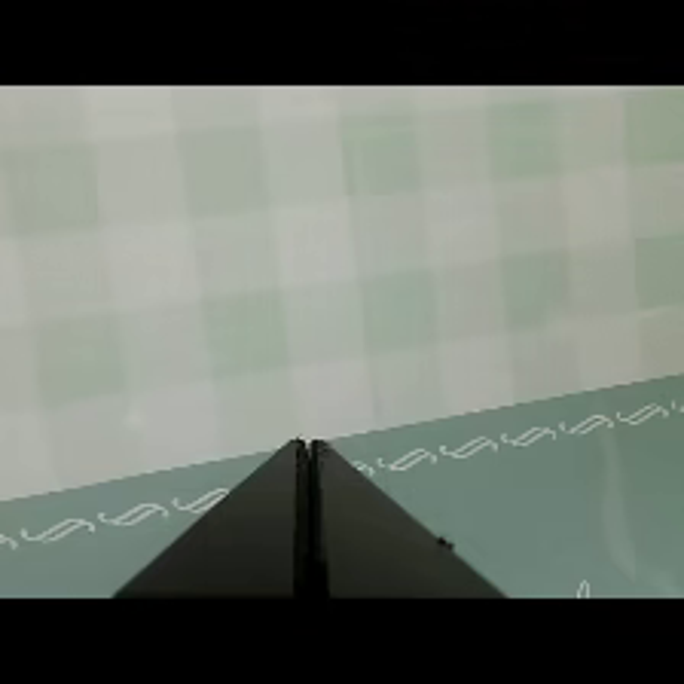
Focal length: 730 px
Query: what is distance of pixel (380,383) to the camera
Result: I'd estimate 37.1 centimetres.
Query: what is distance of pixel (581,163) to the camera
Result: I'd estimate 38.5 centimetres.
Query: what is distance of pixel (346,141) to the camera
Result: I'd estimate 35.7 centimetres.
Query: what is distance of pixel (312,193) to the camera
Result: I'd estimate 35.5 centimetres.
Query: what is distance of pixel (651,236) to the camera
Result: I'd estimate 39.9 centimetres.
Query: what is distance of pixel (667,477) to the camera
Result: I'd estimate 41.4 centimetres.
